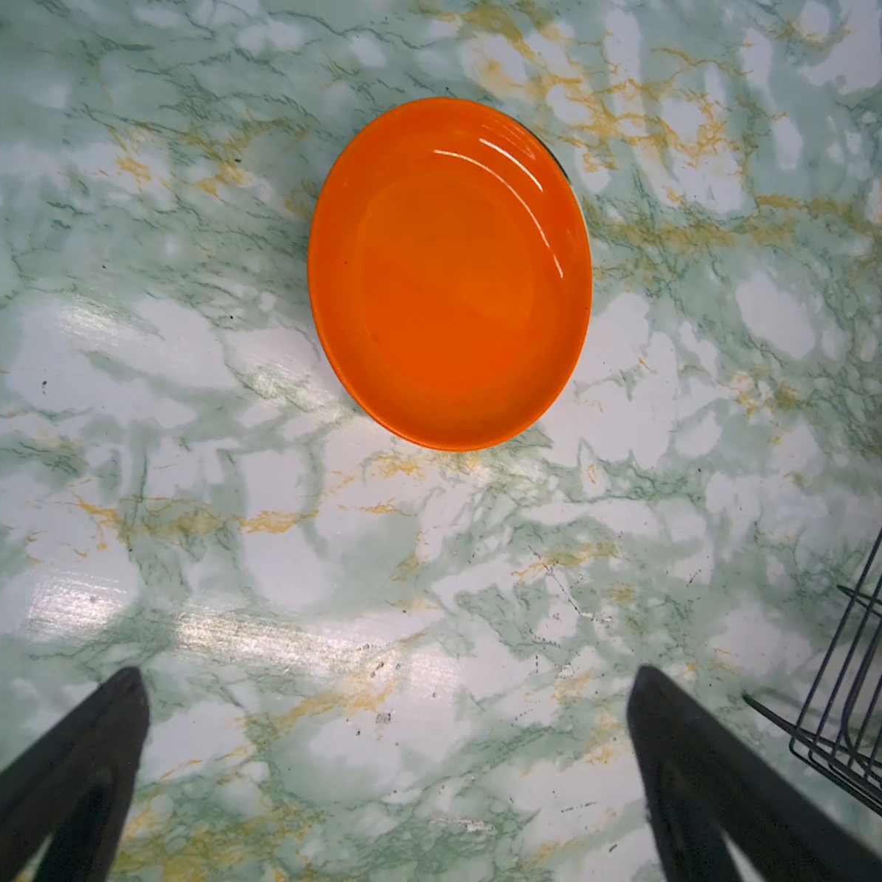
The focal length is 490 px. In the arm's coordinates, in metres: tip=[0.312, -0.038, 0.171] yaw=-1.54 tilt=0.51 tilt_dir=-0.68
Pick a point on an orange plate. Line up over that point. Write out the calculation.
Orange plate: at (450, 243)
Spot straight below the gripper: (267, 494)
Gap right in the picture ≈ 0.094 m
Gap up in the picture ≈ 0.117 m
Picture right, in the arm's axes = (cos(yaw), sin(yaw)) = (cos(-1.54), sin(-1.54)) = (0.031, -1.000)
Picture up, in the arm's axes = (-sin(yaw), cos(yaw)) = (1.000, 0.031)
Move = gap right × picture right + gap up × picture up = 0.094 × (0.031, -1.000) + 0.117 × (1.000, 0.031) = (0.120, -0.090) m
Target = tip + move = (0.312, -0.038) + (0.120, -0.090) = (0.432, -0.128) m
Distance to move = √(0.120² + (-0.090)²) = 0.150 m
Lined up already (within 0.02 m)? 0.150 ≥ 0.02, so no
